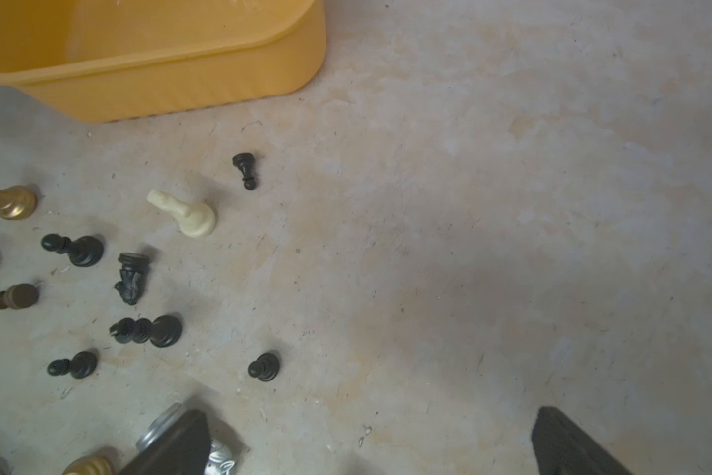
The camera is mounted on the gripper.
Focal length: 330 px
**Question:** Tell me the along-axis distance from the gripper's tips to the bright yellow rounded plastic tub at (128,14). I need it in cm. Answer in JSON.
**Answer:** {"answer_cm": 27.0}

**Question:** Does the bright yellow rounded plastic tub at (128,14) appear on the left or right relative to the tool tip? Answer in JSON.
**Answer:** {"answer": "left"}

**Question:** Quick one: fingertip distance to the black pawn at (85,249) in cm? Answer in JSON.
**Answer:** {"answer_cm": 24.3}

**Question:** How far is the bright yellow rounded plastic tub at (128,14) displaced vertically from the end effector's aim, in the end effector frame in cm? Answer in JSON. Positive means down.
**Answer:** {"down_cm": -10.9}

